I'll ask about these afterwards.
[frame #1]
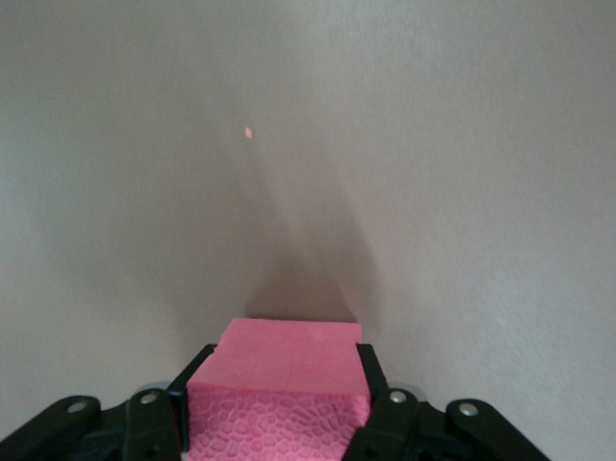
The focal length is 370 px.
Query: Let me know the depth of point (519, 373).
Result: 167 millimetres
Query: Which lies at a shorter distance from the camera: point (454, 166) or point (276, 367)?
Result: point (276, 367)
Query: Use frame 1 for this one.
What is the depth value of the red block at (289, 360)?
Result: 128 millimetres
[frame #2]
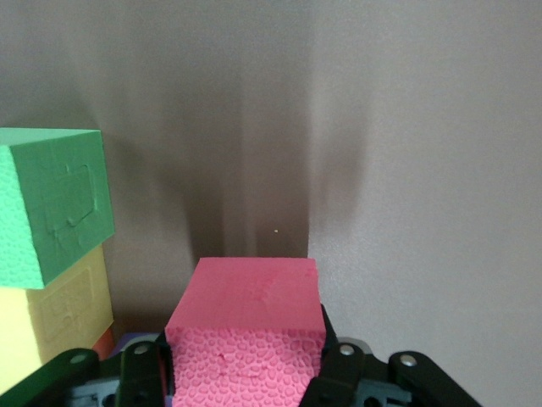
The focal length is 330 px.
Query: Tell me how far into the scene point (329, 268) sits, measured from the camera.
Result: 192 millimetres
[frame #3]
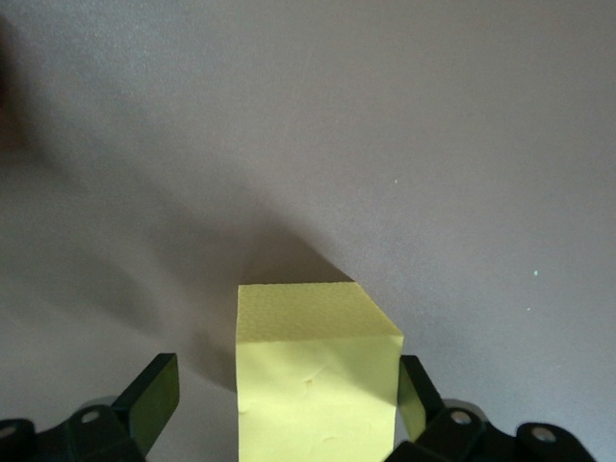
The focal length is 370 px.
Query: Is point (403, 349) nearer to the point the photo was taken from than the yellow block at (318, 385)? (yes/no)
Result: no
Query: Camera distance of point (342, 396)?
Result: 135 millimetres
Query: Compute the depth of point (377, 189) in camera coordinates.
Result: 185 millimetres
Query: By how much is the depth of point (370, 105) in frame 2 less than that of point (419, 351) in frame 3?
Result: 45 millimetres
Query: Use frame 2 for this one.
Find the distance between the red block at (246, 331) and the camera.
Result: 115 millimetres
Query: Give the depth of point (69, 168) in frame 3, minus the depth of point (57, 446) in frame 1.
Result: 68 millimetres
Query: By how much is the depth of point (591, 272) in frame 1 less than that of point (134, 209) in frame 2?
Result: 30 millimetres
